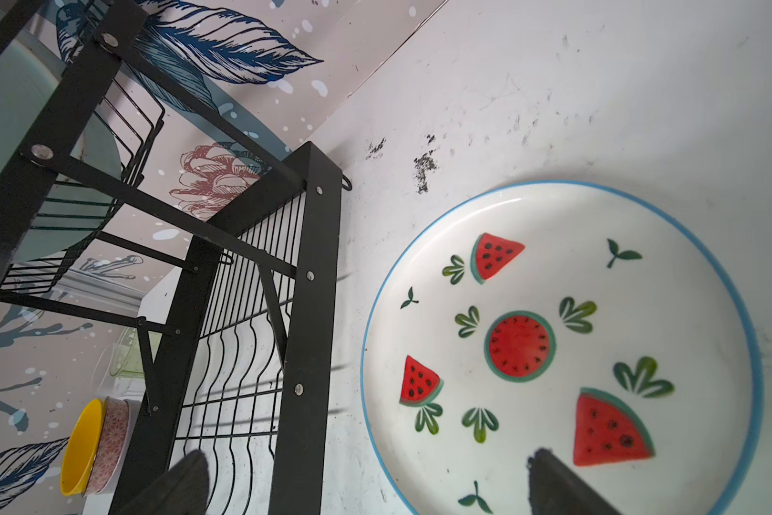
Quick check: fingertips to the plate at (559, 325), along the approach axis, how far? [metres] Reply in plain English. Along the gripper's pointing direction, the plate at (559, 325) lies ahead of the fingertips by 0.091 meters.
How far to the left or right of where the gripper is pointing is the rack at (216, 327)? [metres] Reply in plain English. To line the gripper up with the rack at (216, 327), it needs to move 0.211 meters to the left.
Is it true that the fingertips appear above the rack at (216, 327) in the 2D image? No.
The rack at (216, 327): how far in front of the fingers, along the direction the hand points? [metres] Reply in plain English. The remaining forward travel before the fingers are even with the rack at (216, 327) is 0.317 meters.
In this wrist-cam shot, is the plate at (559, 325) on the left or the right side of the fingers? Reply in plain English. Horizontally, the plate at (559, 325) is offset from the gripper to the right.
